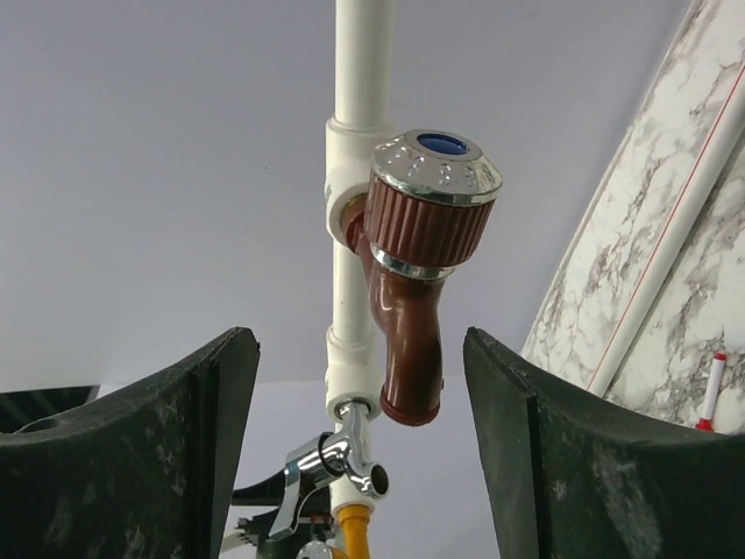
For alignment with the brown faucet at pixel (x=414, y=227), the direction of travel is right.
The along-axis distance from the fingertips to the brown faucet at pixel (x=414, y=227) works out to 10 millimeters.
